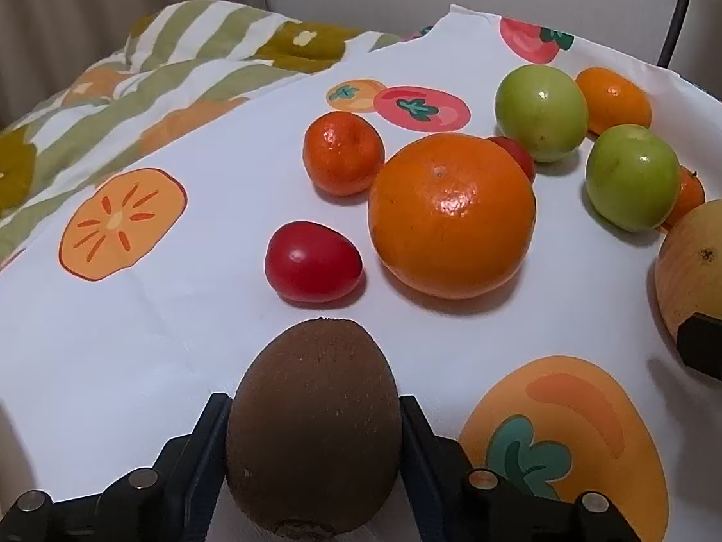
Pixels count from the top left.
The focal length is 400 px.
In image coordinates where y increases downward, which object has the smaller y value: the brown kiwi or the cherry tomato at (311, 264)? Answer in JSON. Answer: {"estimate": "the cherry tomato"}
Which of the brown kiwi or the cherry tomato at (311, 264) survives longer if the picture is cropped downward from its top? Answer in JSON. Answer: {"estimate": "the brown kiwi"}
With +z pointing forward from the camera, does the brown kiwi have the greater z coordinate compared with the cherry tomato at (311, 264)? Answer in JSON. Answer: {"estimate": "no"}
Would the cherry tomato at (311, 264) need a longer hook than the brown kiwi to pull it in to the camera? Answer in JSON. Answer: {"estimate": "yes"}
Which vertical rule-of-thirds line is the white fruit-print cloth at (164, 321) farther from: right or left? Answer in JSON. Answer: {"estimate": "right"}
